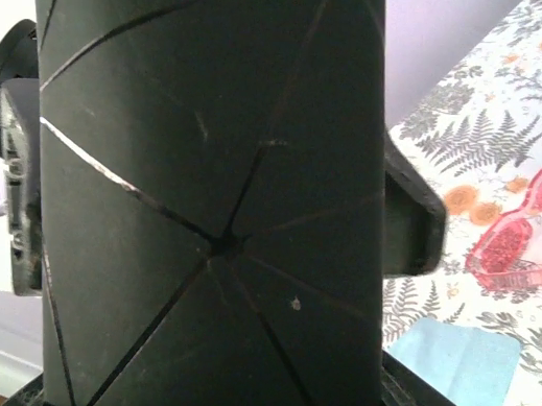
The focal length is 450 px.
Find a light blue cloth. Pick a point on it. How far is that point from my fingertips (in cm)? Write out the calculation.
Where the fingertips would meet: at (225, 378), depth ≈ 9.5 cm
Light blue cloth: at (462, 358), depth ≈ 37.0 cm
Ahead = object depth − fingertip depth = 37.0 − 9.5 = 27.5 cm
Right of the fingertips ≈ 20.3 cm
Down from the fingertips ≈ 8.2 cm
Distance = √(ahead² + right² + down²) = √(27.5² + 20.3² + 8.2²) = 35.2 cm
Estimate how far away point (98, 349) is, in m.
0.075
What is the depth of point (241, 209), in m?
0.070
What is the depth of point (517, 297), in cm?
36.8
